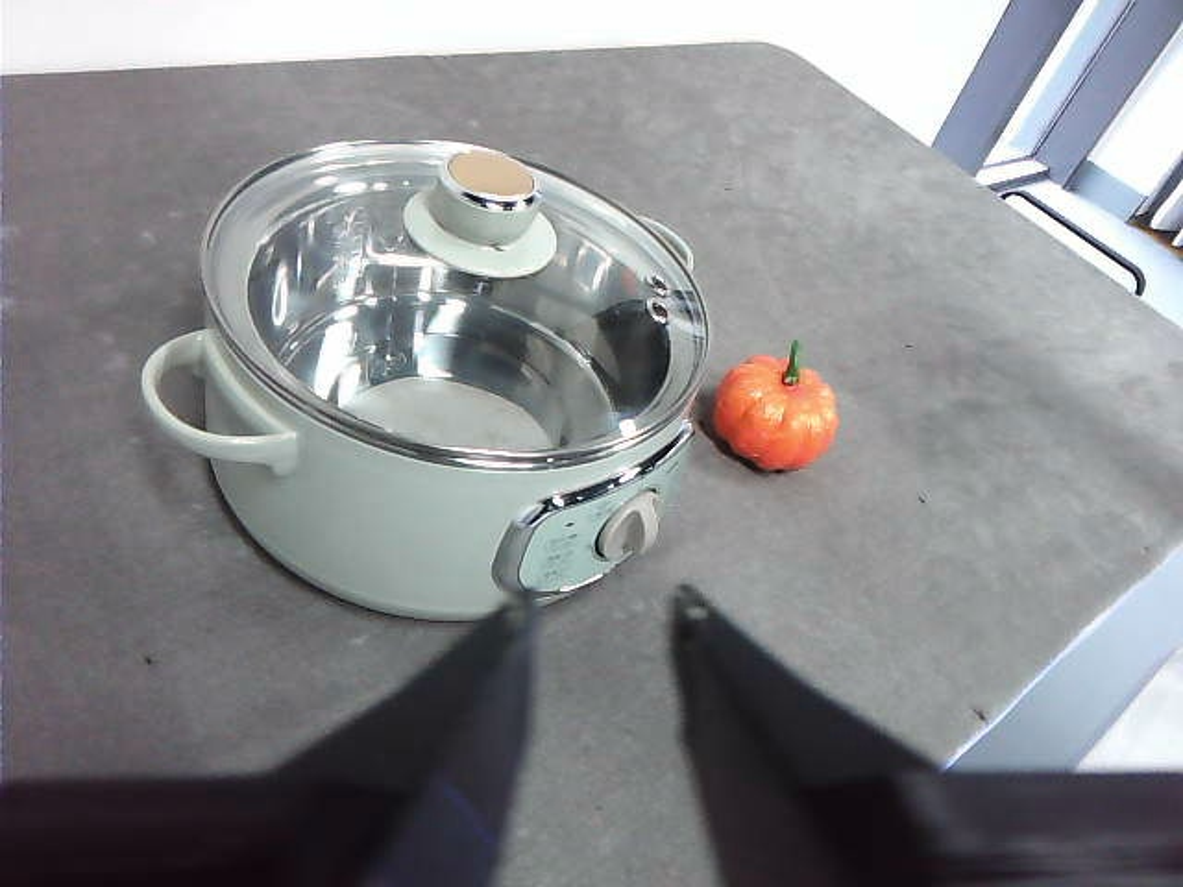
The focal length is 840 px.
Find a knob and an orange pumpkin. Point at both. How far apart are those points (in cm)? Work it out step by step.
Knob: pixel (631, 531), depth: about 40.0 cm
Orange pumpkin: pixel (773, 405), depth: about 54.6 cm
Gap across the image: about 11.8 cm
Depth gap = 54.6 - 40.0 = 14.6 cm
Total distance = sqrt(gap across the image^2 + depth gap^2) = sqrt(11.8^2 + 14.6^2) = 18.8 cm
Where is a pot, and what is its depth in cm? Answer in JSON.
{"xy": [450, 350], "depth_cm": 53.4}
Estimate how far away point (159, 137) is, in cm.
66.0
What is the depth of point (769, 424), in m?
0.544
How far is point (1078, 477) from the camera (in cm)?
66.0
